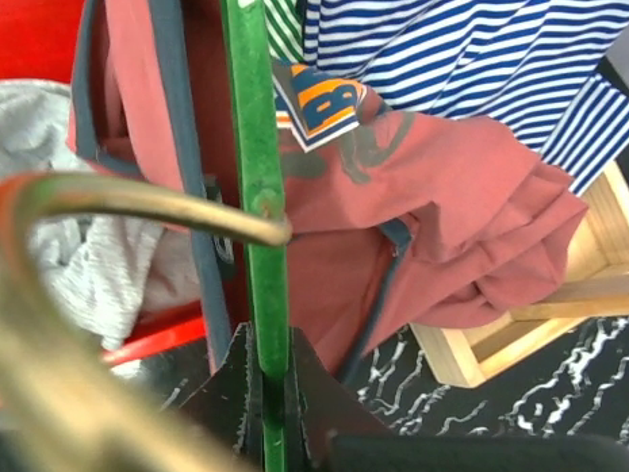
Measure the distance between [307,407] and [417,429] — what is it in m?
0.42

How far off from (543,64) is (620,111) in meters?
0.11

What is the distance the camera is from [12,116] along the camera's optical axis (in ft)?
1.12

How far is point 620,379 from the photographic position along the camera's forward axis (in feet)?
1.78

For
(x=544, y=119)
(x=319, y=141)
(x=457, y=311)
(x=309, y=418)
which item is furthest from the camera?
(x=544, y=119)

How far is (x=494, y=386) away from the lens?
50.0 cm

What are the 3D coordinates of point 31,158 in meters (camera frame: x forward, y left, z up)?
(0.360, 0.198, 0.054)

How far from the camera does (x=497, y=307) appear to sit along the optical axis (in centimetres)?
43.6

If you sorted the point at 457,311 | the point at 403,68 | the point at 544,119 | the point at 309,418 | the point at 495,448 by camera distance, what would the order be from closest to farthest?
1. the point at 495,448
2. the point at 309,418
3. the point at 403,68
4. the point at 457,311
5. the point at 544,119

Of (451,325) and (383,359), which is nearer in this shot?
(451,325)

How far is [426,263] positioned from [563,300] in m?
0.16

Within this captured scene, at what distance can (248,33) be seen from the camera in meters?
0.09

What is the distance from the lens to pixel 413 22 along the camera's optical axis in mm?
306

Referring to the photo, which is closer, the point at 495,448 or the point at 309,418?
the point at 495,448

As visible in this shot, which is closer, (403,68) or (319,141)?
(319,141)

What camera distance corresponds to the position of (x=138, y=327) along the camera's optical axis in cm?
36.8

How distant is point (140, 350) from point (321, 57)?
215mm

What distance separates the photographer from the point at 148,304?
14.52 inches

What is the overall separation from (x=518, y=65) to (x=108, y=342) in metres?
0.35

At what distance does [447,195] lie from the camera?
1.053 feet

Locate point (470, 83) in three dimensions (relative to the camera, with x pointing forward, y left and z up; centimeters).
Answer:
(37.7, -10.6, 10.4)

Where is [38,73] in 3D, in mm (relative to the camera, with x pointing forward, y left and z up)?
(423, 225, 132)

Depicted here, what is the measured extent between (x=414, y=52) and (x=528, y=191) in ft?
0.40
